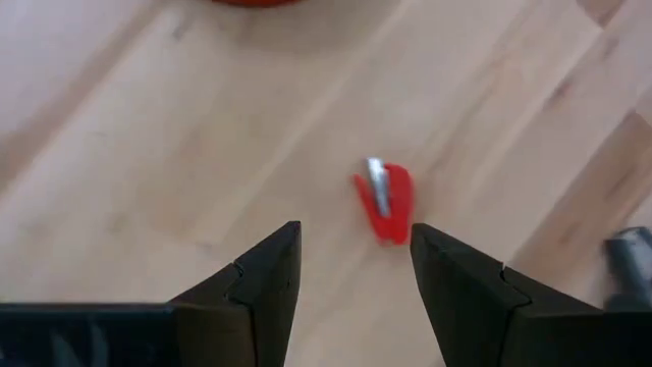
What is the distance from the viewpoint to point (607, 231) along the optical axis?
19.4 centimetres

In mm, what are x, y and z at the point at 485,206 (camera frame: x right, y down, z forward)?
(88, 11, 183)

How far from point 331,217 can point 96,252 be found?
0.116 meters

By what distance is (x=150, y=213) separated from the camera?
0.160m

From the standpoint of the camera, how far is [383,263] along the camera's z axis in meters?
0.177

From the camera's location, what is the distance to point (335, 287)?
0.573 ft

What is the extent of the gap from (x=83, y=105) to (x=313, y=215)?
0.120m

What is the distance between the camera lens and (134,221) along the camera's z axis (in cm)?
15.9

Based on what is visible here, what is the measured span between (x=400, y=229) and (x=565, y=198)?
0.353 ft

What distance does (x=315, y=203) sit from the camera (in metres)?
0.170

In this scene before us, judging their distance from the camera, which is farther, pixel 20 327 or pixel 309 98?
pixel 309 98

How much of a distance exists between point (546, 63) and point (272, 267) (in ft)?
0.634

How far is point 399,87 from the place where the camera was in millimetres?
172

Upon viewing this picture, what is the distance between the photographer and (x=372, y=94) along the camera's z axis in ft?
0.559

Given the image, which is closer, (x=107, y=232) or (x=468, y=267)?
(x=468, y=267)

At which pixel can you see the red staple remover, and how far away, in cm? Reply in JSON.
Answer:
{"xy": [386, 200], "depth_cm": 16.0}

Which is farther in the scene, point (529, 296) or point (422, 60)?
point (422, 60)

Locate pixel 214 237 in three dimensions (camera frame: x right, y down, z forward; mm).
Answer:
(-57, 25, 165)
